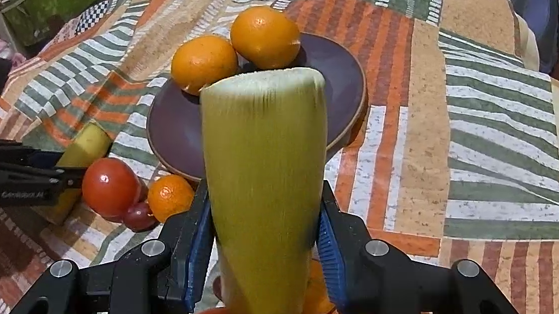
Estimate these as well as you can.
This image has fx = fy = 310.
Should a rope on the dark purple plate near x=174, y=118 be pulled leftwards to centre it in the frame?
No.

For someone facing the lens head-on, which arm, left or right, could reach the round red tomato near x=109, y=188 without crossing their body?
Right.

In which direction, leftward or rightward from the camera, would a sideways sweep of the round red tomato near x=109, y=188 bring it into contact with the medium orange near x=265, y=36?
Rightward.

